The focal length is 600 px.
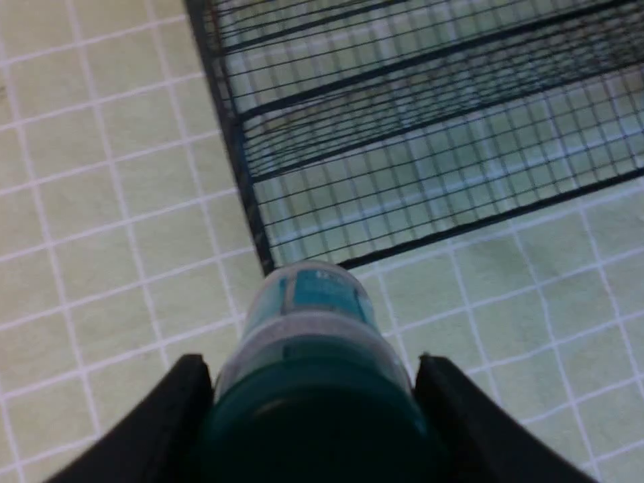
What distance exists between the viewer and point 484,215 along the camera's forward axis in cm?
40.3

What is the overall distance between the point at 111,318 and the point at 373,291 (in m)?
0.164

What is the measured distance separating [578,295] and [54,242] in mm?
337

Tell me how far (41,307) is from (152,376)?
8.0cm

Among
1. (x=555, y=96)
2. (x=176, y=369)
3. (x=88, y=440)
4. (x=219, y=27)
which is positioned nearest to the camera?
(x=176, y=369)

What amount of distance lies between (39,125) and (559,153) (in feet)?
1.113

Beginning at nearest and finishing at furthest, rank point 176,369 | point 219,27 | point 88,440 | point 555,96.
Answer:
point 176,369 < point 88,440 < point 219,27 < point 555,96

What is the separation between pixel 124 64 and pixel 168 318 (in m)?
0.165

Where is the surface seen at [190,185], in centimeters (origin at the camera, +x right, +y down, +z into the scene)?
(-8.4, -3.6, 38.4)

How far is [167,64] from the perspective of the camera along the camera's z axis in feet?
1.285

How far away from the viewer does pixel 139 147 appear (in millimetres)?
384

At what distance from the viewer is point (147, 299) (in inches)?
14.67

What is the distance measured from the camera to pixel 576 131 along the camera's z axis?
0.419 metres

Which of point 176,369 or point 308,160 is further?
point 308,160

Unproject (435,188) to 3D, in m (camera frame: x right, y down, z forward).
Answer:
(0.074, -0.035, 0.402)

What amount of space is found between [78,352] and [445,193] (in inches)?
9.95

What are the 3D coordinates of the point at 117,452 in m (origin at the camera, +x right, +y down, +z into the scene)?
(-0.027, 0.028, 0.079)

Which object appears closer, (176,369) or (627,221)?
(176,369)

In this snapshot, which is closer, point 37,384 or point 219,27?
point 37,384

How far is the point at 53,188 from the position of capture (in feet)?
1.229

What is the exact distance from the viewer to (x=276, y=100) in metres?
0.380

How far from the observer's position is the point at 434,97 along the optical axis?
0.409 metres

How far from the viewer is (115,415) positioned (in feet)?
1.188
